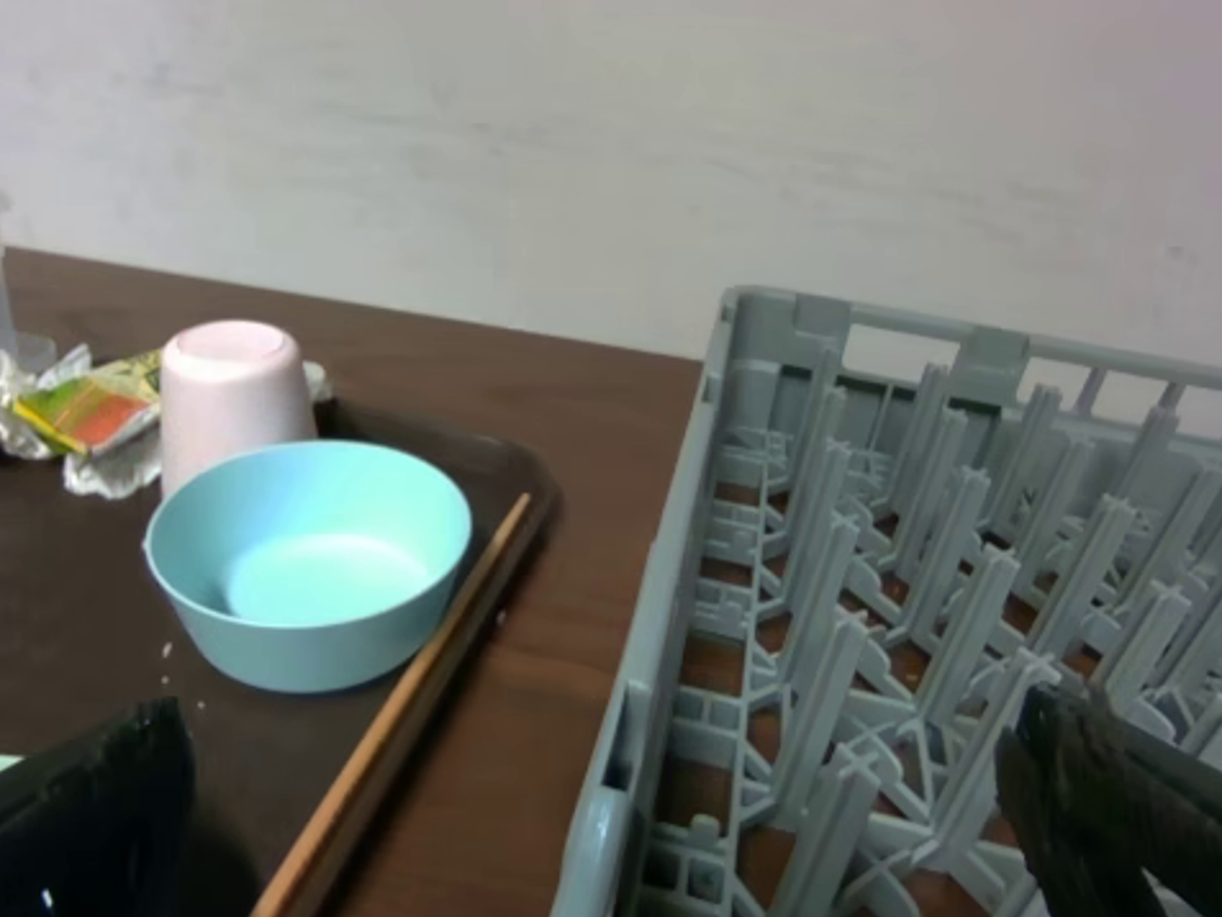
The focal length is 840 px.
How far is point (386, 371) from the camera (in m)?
0.549
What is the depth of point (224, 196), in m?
0.625
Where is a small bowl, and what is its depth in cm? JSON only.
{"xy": [309, 540], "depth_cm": 37.2}
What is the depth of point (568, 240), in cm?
59.3
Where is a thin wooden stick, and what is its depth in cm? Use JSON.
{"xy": [301, 859], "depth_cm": 24.3}
